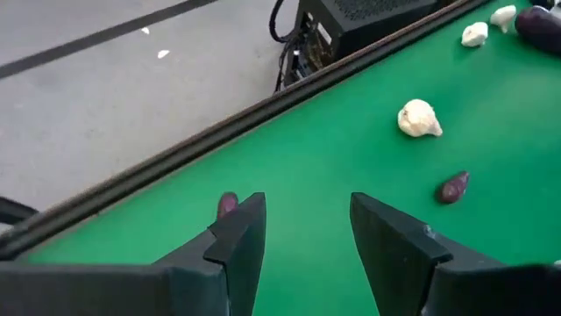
Cutting the print down the middle and keeping only the right piece, would you still have most of the whitish garlic bulb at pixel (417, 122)?
Answer:
yes
To find the whitish garlic bulb in a copy of this photo flipped top-to-bottom, should you look on the right or left?
Answer:
right
